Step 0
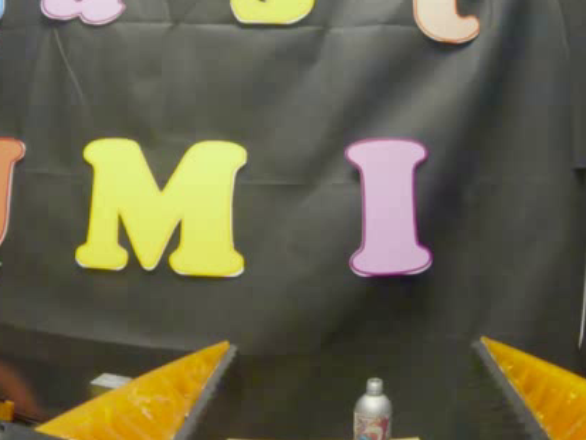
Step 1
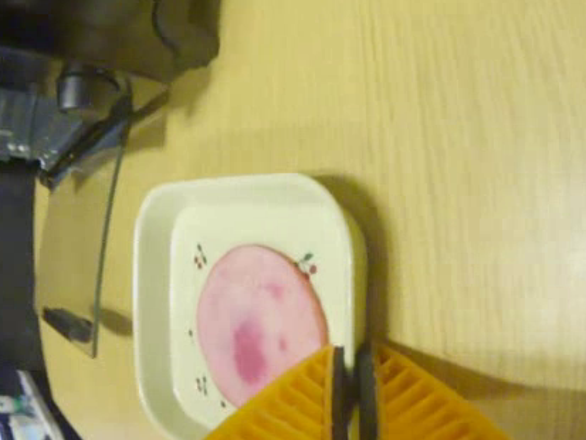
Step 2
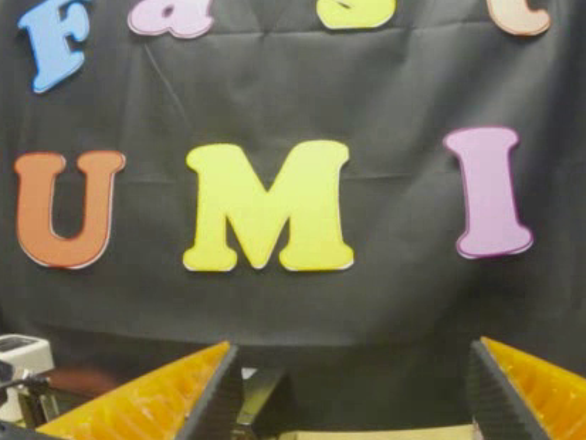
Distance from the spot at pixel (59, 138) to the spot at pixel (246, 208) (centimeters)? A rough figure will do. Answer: approx. 51 centimetres
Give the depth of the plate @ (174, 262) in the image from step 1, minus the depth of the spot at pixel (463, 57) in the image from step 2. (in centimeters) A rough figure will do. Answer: -67 centimetres
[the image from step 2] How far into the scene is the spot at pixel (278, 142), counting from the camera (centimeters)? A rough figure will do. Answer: approx. 97 centimetres
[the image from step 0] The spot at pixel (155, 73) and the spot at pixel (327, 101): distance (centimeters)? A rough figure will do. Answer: approx. 38 centimetres
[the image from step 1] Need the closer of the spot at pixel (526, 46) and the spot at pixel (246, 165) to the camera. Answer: the spot at pixel (526, 46)
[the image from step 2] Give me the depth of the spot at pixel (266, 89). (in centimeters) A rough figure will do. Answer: approx. 97 centimetres
